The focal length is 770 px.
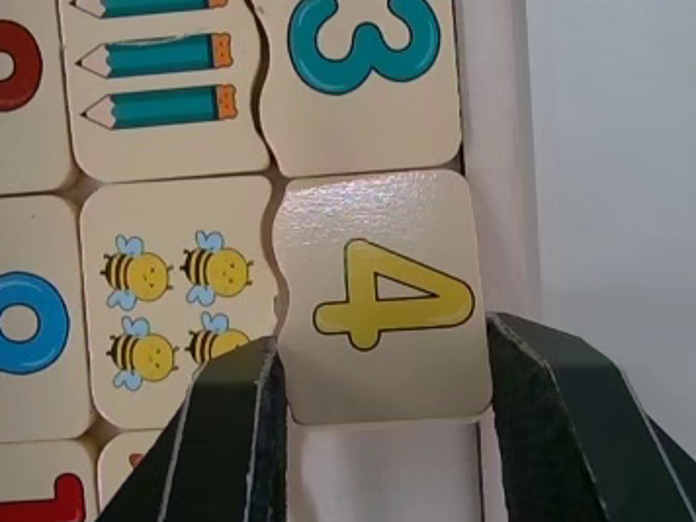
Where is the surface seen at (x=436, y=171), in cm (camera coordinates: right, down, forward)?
(1.1, -1.2, 10.1)

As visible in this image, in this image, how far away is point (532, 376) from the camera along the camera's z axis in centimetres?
8.3

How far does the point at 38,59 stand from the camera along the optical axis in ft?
0.341

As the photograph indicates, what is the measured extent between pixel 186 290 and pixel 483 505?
5.5 centimetres

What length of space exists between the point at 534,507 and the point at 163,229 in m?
0.062

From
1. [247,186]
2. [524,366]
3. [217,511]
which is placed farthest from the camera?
[247,186]

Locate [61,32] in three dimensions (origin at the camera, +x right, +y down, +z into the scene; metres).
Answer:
(-0.041, -0.032, 0.104)

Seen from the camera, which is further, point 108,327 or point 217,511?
point 108,327

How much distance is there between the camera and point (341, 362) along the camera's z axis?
0.097m

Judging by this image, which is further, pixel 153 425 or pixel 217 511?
pixel 153 425

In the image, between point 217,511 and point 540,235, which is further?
point 540,235

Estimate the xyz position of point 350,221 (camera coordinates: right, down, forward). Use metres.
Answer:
(0.000, -0.005, 0.099)

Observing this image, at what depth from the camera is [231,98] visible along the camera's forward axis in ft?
0.346

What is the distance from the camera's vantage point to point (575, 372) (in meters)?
0.079

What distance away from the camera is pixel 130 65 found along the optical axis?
105 mm

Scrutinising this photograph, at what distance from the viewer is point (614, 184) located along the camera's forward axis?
0.376 ft

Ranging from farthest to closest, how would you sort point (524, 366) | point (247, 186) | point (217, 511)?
point (247, 186), point (524, 366), point (217, 511)

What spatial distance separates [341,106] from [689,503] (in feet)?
0.219

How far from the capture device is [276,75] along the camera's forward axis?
105 millimetres

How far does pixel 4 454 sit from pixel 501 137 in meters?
0.087

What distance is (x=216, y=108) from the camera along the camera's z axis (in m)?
0.105

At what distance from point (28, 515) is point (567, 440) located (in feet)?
0.262
